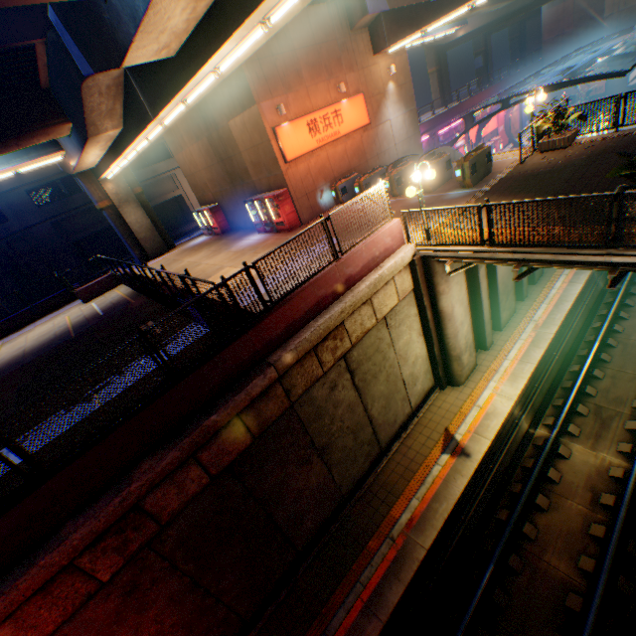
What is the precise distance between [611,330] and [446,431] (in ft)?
30.4

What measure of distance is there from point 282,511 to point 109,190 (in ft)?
78.6

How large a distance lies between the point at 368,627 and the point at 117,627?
5626 mm

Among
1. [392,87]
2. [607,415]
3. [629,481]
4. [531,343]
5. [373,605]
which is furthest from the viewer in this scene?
[392,87]

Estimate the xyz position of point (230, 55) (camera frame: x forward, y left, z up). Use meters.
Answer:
(7.52, 2.08, 6.22)

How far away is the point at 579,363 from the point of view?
13.1 metres

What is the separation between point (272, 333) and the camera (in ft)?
24.9

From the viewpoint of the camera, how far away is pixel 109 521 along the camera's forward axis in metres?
5.62

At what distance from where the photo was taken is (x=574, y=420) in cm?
1134

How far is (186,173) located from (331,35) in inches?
523

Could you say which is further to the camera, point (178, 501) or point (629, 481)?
point (629, 481)

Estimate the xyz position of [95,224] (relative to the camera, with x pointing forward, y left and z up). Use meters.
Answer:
(31.64, 22.10, 9.34)

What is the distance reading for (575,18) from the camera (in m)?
38.8

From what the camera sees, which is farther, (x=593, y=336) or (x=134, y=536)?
(x=593, y=336)

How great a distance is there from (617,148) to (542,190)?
352cm

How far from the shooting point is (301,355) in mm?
7812

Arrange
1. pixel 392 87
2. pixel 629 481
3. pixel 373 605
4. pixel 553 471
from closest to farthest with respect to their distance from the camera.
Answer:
pixel 373 605 → pixel 629 481 → pixel 553 471 → pixel 392 87

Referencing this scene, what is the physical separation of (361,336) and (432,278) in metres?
3.23

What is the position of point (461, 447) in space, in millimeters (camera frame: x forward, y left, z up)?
(10695, -4830, -4362)

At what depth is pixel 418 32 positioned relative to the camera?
16.4m

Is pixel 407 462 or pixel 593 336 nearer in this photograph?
pixel 407 462

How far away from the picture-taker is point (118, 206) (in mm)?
22797

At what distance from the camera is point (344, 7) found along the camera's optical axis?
1650cm
